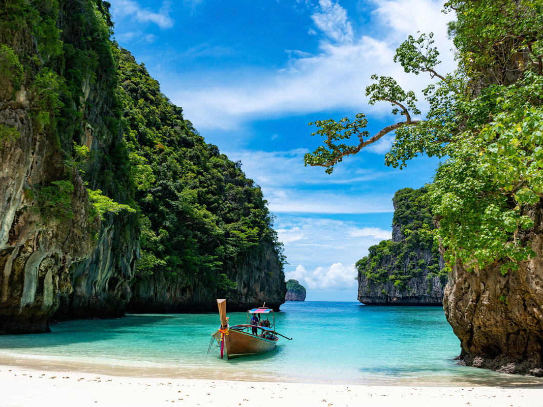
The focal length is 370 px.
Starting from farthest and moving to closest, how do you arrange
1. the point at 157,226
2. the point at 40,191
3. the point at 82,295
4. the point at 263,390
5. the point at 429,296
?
the point at 429,296 → the point at 157,226 → the point at 82,295 → the point at 40,191 → the point at 263,390

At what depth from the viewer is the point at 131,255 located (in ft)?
95.6

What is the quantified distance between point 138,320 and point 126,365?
20.2 metres

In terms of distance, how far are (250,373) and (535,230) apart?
8268mm

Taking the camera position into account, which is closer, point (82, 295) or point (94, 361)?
point (94, 361)

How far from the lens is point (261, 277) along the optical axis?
53016mm

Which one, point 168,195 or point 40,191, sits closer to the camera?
point 40,191

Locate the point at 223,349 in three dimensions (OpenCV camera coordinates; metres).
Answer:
(-1.71, 5.23, 13.17)

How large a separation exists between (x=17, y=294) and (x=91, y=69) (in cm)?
1382

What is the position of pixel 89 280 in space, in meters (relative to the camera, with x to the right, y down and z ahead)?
(-12.53, 5.33, 25.22)

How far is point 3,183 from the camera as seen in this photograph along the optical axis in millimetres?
12052

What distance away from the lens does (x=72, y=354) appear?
12.0 metres

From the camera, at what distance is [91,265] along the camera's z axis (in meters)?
24.9

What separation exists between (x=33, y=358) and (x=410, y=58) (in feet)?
44.6

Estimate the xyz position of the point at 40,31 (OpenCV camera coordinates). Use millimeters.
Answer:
(-9312, -6935, 14749)

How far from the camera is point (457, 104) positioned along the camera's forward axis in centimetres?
953

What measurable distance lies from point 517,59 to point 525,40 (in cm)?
195

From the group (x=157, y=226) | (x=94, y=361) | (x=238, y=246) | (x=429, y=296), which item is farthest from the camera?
(x=429, y=296)

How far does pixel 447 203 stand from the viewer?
796cm

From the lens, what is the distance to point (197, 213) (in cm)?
4080

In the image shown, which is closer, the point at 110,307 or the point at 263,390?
the point at 263,390

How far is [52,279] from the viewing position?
1681 centimetres

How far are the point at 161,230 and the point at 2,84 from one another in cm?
2446
